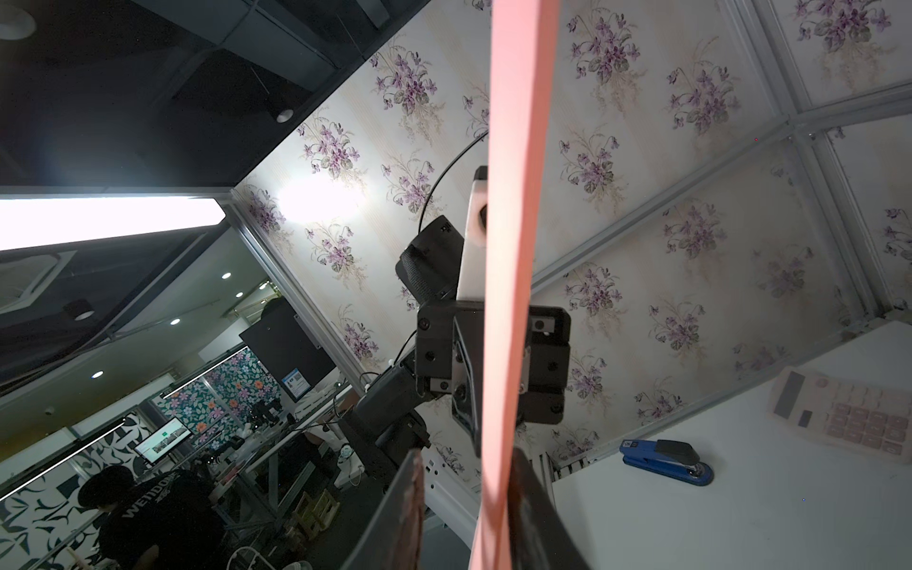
Tell me the sideways offset of the paper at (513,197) relative to the end effector. [centimeters]
Answer: 0.9 centimetres right
The paper: does the gripper go up or down in its camera picture to point straight at it?
Answer: Up
